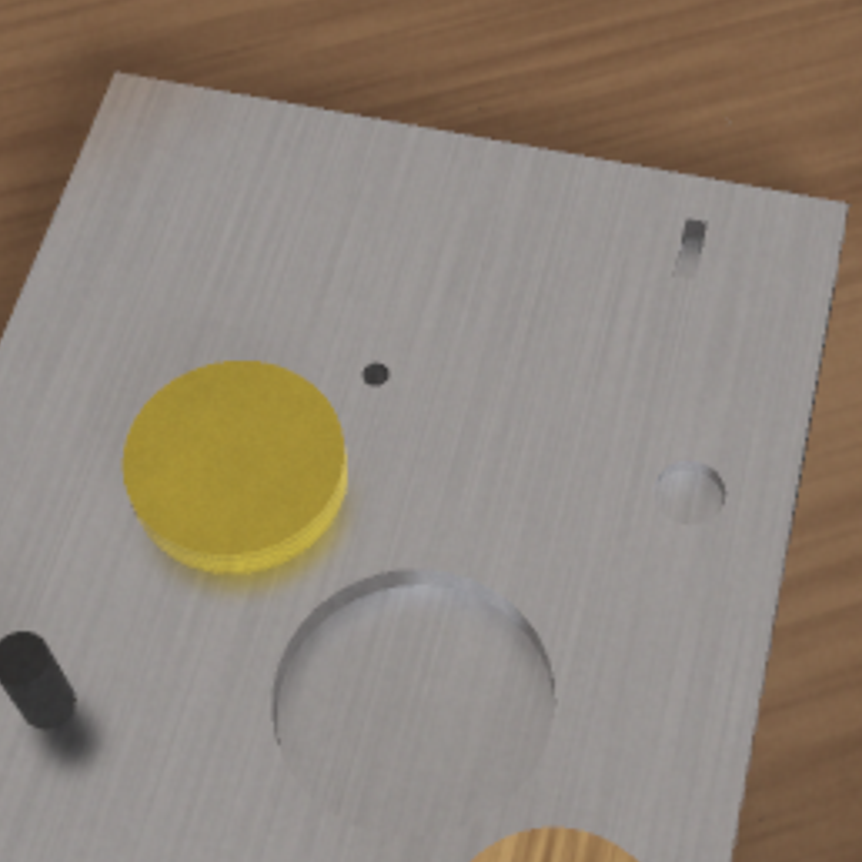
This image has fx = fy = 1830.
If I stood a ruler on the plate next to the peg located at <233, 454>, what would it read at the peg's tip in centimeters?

0.8

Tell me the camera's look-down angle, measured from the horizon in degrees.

60

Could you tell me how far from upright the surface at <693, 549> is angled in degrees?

90

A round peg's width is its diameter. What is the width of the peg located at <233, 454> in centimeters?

4.3

